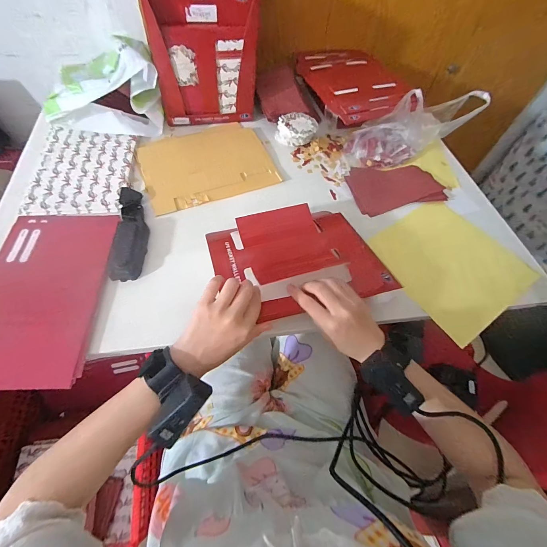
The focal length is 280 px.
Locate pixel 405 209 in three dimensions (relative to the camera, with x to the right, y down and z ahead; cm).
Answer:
(24.8, -12.3, 55.3)

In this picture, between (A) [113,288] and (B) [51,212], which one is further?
(B) [51,212]

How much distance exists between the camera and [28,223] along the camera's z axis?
45.9 cm

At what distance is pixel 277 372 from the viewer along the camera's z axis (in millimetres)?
551

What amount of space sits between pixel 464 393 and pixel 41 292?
0.850m

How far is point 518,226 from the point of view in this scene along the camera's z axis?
1.243 m

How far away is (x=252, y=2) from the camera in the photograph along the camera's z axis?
1.562 ft

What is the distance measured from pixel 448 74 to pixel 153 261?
1.073m

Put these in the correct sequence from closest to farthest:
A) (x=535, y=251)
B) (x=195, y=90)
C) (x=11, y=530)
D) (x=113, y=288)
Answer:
(x=11, y=530)
(x=113, y=288)
(x=195, y=90)
(x=535, y=251)

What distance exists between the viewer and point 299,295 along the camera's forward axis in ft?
1.235

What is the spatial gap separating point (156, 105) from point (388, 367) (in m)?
0.654

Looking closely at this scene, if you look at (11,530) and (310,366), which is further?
(310,366)

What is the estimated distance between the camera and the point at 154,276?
0.447 m

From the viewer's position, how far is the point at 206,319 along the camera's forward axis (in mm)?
317

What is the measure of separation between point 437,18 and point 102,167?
0.958 m

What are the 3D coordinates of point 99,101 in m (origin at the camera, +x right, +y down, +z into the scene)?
(-0.352, -0.346, 0.531)

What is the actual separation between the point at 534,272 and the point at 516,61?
0.935m

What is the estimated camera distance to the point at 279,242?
1.471ft

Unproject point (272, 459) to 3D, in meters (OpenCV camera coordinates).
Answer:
(-0.004, 0.253, 0.401)

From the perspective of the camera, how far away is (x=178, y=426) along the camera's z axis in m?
0.268

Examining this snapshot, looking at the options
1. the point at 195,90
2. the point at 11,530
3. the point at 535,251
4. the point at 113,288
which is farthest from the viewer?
the point at 535,251

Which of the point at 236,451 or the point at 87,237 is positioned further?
the point at 87,237

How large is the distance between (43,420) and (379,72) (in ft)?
3.994
